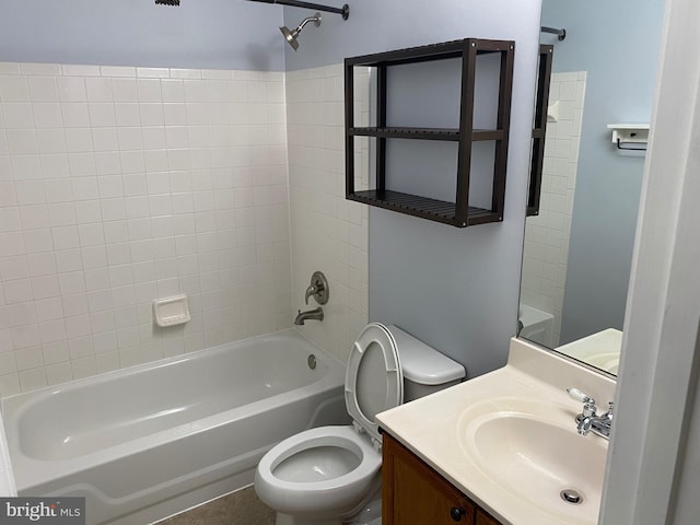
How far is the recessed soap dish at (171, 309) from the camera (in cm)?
288.5
